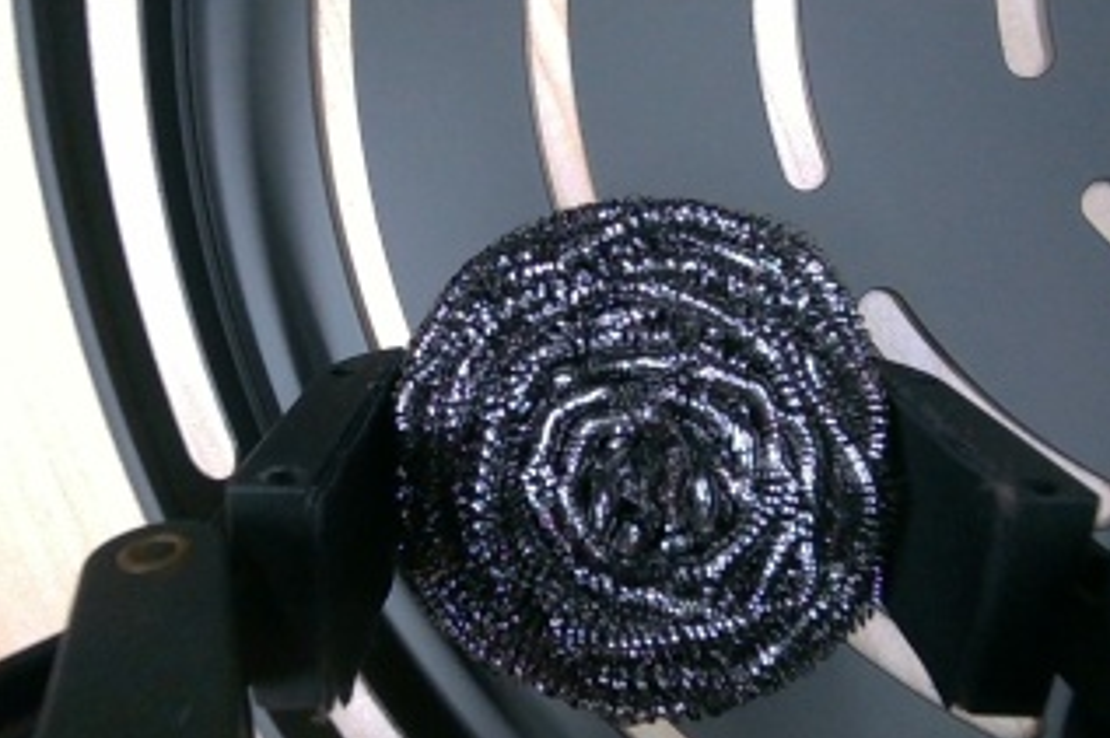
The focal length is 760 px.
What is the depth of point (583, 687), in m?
0.068
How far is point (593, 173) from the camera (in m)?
0.139
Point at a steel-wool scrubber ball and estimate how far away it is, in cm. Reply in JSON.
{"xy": [642, 407], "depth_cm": 6.7}
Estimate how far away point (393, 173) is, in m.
0.143
